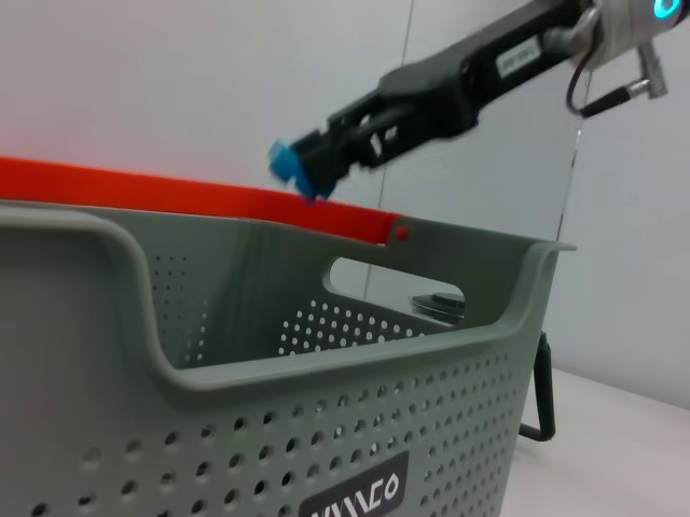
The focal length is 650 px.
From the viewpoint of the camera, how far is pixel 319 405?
0.196 meters

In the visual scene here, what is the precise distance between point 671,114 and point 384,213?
601 mm

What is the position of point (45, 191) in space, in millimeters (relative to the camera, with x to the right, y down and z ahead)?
(-166, -41, 377)

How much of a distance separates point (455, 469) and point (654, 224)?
2.331 feet

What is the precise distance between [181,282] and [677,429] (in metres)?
0.561

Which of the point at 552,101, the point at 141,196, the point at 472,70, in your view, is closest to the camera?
the point at 472,70

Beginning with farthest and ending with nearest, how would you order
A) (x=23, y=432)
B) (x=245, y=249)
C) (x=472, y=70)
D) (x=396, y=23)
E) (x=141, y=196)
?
(x=396, y=23) > (x=245, y=249) > (x=141, y=196) > (x=472, y=70) > (x=23, y=432)

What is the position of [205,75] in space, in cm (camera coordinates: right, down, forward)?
(-9.3, -13.1, 46.2)

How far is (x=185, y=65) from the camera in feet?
1.475

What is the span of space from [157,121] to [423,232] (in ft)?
0.628

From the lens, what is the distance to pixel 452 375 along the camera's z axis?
0.845 feet

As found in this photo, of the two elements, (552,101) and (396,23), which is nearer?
(396,23)

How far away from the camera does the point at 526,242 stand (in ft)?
1.209

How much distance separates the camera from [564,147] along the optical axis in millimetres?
911

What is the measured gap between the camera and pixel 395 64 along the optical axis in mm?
612

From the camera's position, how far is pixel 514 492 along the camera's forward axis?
49.2 centimetres

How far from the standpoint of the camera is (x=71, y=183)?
0.388 metres

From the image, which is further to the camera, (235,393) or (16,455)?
(235,393)

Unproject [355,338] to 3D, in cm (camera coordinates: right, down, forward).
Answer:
(1.2, 5.2, 45.0)

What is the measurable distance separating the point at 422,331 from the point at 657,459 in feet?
1.099

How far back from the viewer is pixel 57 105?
0.391m

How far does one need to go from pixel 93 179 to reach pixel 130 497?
0.282 metres

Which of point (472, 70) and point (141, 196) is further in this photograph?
point (141, 196)
